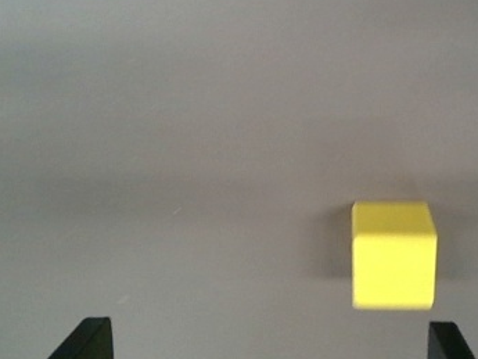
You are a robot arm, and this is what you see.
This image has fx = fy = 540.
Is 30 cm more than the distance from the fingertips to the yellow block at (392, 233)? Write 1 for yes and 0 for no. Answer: 1
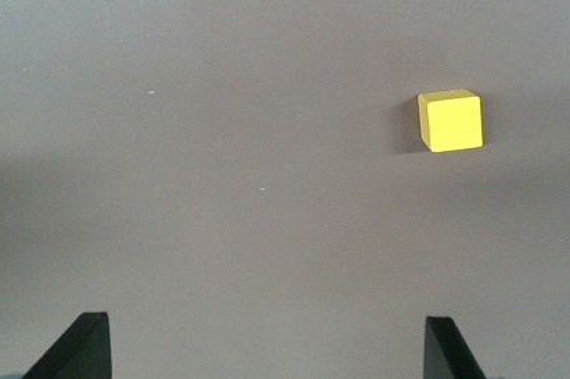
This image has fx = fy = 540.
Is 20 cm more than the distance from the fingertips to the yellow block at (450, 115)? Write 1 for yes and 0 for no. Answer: 0
